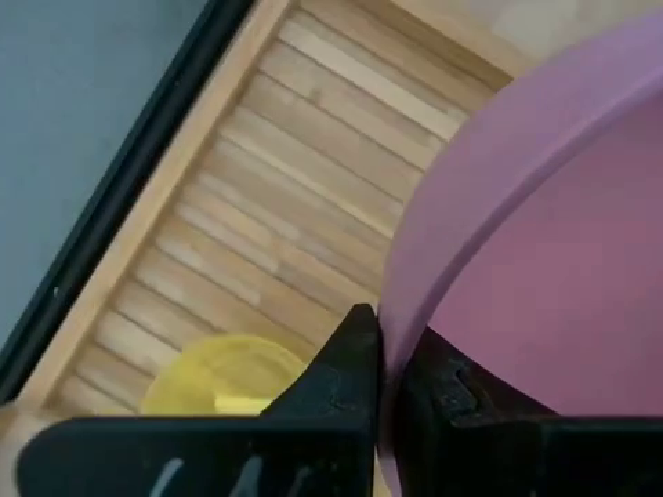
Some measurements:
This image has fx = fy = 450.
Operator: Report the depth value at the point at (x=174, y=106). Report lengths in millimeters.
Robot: ~308 mm.
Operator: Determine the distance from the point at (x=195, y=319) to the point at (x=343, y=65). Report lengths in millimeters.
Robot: ~208 mm.
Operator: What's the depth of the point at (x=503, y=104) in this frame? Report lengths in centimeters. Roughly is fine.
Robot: ~9 cm.
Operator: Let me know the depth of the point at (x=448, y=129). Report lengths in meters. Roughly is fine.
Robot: ~0.32 m.
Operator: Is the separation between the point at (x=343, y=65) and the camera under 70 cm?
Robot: Yes.
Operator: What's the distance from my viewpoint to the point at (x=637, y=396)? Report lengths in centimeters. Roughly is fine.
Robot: ~14 cm.
